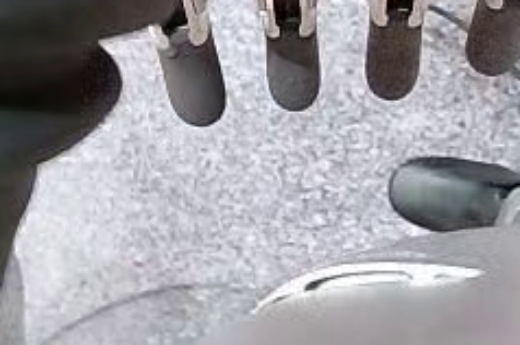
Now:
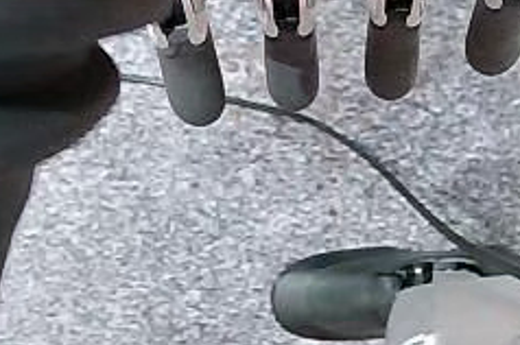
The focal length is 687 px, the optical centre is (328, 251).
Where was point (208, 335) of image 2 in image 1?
[328, 199]
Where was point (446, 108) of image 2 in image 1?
out of view
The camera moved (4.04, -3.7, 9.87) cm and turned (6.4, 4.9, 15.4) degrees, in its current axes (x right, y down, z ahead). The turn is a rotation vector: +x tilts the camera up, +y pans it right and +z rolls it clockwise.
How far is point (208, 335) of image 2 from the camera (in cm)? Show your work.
In image 1: (328, 199)
Lens distortion: small
Without the rotation = (328, 199) rotated by (-6.4, -4.9, -15.4) degrees = (266, 285)
Parallax in x = 266 - 208 = 58 px
Pixels from centre = 266 - 328 = -62 px
Depth = (focal length * move right - pixels from centre * move ahead) / parallax = (687 * 4.04 - (-62) * 9.87) / 58 = (2775.48 - (-611.94)) / 58 = 3387.42 / 58 = 58.4 cm
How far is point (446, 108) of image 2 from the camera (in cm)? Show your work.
In image 1: out of view, so can't triangulate
Depth ~ 55.9 cm
